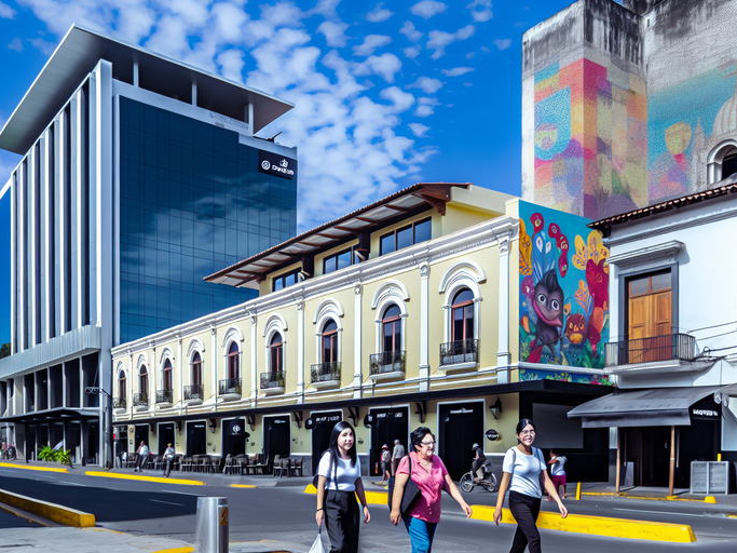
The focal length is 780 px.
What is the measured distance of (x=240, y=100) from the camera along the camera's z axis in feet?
249

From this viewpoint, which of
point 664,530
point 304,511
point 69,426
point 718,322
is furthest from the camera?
point 69,426

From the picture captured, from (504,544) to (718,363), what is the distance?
12626mm

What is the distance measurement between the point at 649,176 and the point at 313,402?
19.4 meters

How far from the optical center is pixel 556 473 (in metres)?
19.5

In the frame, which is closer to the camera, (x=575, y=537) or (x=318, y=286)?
(x=575, y=537)

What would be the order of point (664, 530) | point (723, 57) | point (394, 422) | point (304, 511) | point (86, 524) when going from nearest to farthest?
point (664, 530) < point (86, 524) < point (304, 511) < point (394, 422) < point (723, 57)

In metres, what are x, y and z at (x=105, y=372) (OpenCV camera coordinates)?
(-20.26, 7.35, 59.89)

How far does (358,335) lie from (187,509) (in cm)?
1369

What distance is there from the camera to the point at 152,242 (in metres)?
67.2

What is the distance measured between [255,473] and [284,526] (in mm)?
21863

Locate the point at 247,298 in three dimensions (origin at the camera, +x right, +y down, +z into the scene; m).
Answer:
(-11.55, 2.11, 74.34)

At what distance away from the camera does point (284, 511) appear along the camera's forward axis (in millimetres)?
17988

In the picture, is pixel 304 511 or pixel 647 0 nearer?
pixel 304 511

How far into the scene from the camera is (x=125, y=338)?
62.8m

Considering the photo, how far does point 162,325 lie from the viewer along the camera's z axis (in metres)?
66.3

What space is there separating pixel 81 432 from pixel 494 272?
46530mm

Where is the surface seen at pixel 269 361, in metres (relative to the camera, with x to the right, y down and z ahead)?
(-4.71, 4.02, 36.95)

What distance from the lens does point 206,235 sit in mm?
71719

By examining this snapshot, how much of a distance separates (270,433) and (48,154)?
159 feet

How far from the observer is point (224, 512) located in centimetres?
893

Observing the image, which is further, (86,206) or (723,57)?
(86,206)

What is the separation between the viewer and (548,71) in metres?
37.5
